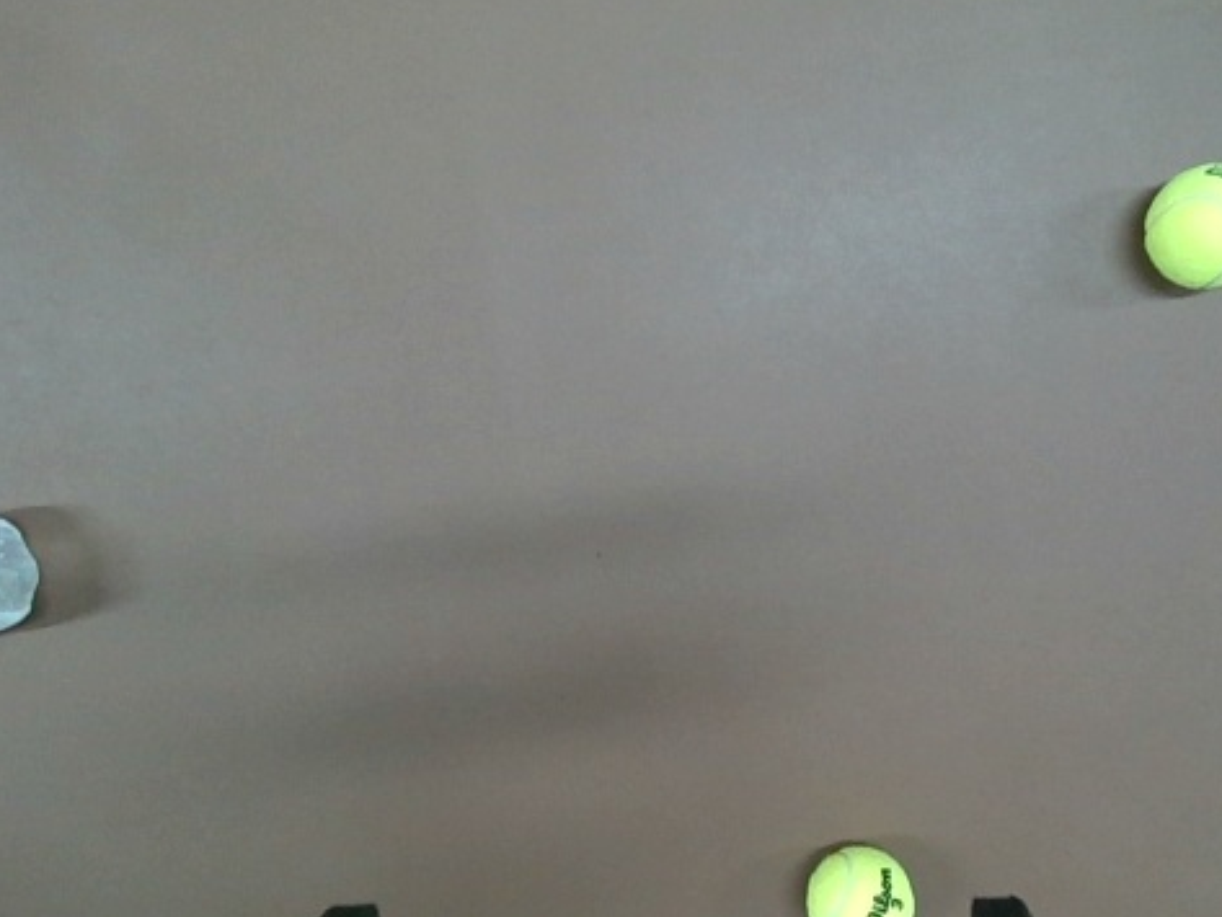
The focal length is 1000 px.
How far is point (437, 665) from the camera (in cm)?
64.1
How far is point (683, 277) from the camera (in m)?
0.593
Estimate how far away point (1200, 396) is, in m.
0.607
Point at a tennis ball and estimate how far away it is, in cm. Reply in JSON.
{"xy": [1212, 218], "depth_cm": 53.1}
